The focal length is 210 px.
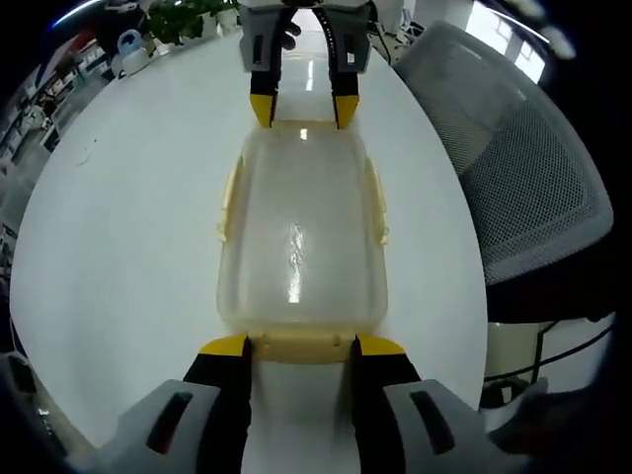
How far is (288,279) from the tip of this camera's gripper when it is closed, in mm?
28

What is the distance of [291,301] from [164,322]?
3.89 inches

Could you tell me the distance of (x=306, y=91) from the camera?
0.221m

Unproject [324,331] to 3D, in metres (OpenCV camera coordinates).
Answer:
(0.007, 0.054, 0.113)

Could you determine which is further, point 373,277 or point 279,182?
point 279,182

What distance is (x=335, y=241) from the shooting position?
13.7 cm

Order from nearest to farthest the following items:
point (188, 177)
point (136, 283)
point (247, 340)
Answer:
point (247, 340)
point (136, 283)
point (188, 177)

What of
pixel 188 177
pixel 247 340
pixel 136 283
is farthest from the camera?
pixel 188 177

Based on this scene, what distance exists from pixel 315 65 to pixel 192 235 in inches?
12.81

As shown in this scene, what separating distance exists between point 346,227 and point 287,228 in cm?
3.9

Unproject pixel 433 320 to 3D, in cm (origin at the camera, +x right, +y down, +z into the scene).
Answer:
(8.7, 5.9, 12.4)

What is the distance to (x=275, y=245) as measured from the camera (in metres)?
0.135

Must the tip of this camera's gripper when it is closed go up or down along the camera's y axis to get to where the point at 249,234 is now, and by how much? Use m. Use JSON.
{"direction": "up", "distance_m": 0.053}

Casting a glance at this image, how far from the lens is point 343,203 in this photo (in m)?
0.149

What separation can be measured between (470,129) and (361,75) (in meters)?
0.187

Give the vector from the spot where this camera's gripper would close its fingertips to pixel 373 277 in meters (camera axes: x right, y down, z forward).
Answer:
(0.043, -0.025, 0.006)

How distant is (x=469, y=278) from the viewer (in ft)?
0.445

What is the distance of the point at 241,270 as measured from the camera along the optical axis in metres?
0.128

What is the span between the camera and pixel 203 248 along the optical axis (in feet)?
0.456

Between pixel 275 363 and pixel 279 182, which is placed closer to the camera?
pixel 275 363

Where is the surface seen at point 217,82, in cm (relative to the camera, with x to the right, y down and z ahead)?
(-15.0, -24.9, 24.0)

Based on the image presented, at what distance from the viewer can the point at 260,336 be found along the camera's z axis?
10.7cm

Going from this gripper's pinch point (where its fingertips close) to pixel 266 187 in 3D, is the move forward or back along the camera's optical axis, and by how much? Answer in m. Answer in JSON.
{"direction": "forward", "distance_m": 0.029}

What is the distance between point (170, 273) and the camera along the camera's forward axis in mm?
131

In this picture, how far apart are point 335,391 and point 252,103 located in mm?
231

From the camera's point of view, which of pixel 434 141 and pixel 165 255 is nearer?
pixel 165 255

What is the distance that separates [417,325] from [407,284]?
30 mm
